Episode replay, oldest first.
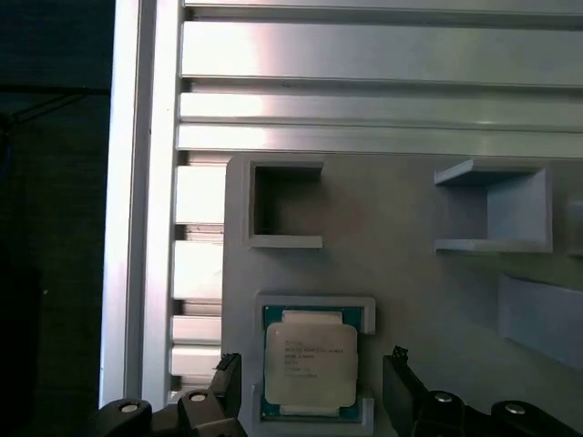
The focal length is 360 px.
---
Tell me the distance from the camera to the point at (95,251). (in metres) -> 1.021
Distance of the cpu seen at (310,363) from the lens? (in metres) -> 0.165
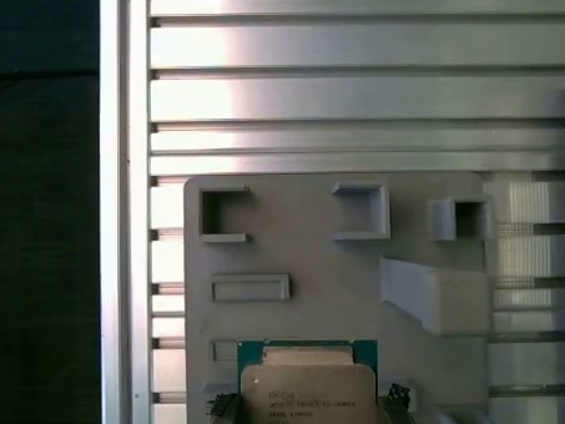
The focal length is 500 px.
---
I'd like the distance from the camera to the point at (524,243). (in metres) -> 0.361
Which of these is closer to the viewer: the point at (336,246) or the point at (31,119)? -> point at (336,246)
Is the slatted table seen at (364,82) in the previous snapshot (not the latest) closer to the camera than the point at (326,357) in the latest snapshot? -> Nope
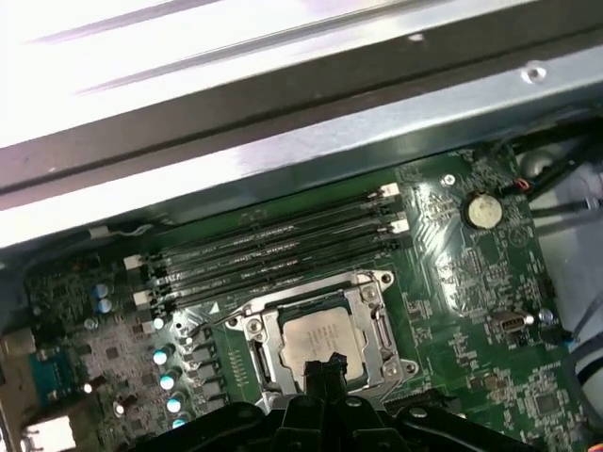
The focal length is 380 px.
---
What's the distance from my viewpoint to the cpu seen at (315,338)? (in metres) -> 0.215
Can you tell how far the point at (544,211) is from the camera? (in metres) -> 0.240
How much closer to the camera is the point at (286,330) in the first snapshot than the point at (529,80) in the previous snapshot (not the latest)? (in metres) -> 0.200
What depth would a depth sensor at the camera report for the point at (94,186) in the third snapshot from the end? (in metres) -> 1.028
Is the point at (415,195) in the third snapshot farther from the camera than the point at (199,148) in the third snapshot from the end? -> Yep
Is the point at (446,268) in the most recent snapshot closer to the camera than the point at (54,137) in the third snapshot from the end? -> Yep
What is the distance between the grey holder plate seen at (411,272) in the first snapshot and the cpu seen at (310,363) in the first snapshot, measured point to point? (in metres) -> 0.067
